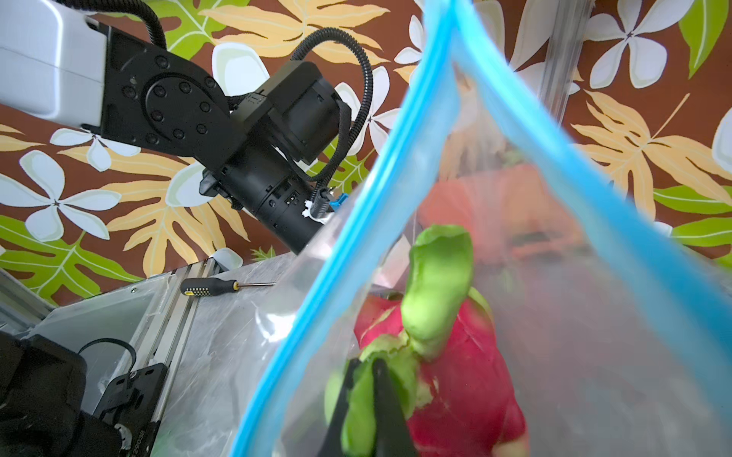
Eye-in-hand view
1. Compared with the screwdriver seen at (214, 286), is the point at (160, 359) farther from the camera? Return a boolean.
False
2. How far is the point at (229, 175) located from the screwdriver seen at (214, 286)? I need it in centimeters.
28.6
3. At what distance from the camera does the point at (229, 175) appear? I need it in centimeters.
21.8
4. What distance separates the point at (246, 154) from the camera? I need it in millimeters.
218
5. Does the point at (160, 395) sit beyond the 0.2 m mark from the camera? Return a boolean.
True
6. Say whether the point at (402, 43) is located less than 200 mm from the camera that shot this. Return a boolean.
False
